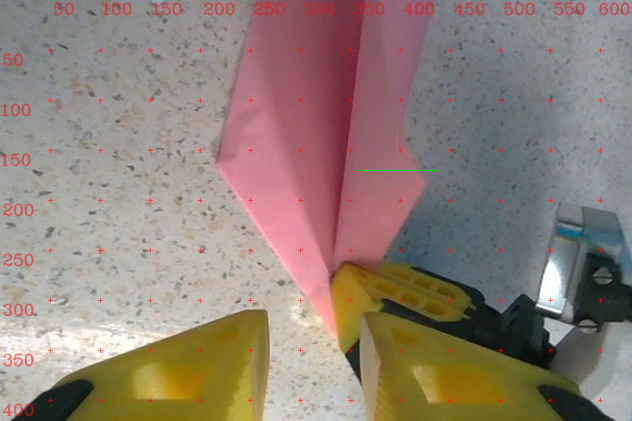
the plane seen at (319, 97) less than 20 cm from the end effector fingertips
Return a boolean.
true

